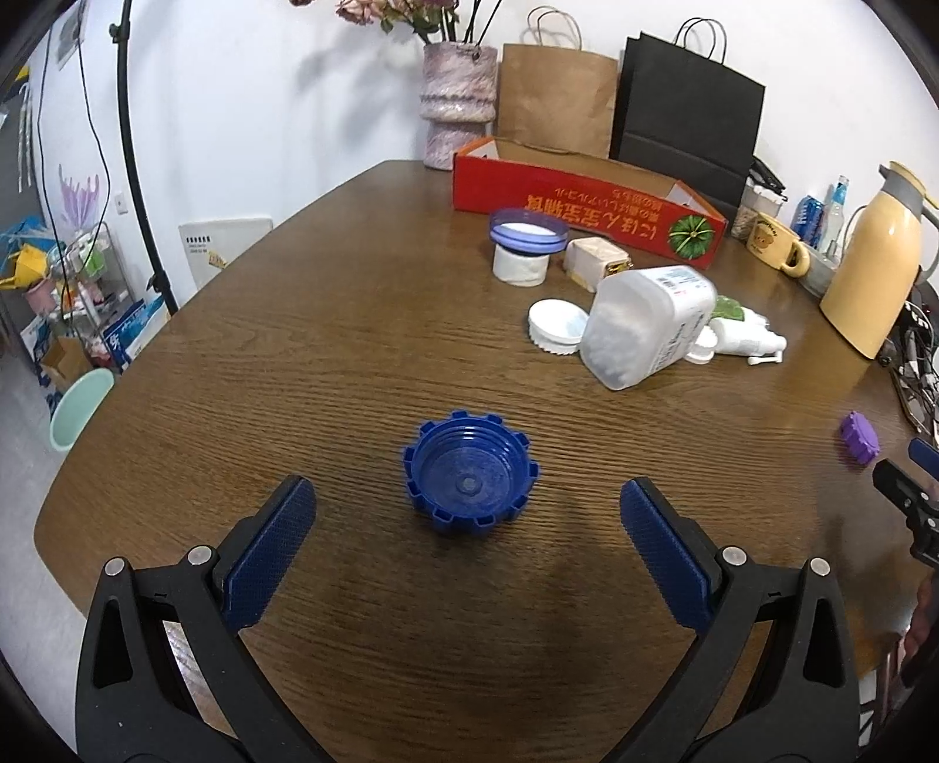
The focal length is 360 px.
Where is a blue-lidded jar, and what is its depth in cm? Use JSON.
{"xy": [527, 247], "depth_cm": 26.0}
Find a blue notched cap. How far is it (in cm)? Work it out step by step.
Location: (470, 473)
Edge pixels: (409, 495), (528, 447)
Size in pixels = √((528 - 409)² + (495 - 447)²) = 128 px
Real size ≈ 5.2 cm
Distance from the camera = focal length × real size / size in pixels = 360 × 5.2 / 128 = 14.6 cm
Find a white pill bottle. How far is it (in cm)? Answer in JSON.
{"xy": [649, 326], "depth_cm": 16.8}
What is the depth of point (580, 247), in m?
0.273
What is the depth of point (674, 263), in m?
0.357
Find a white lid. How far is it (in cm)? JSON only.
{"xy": [555, 326], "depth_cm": 21.7}
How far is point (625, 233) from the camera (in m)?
0.361
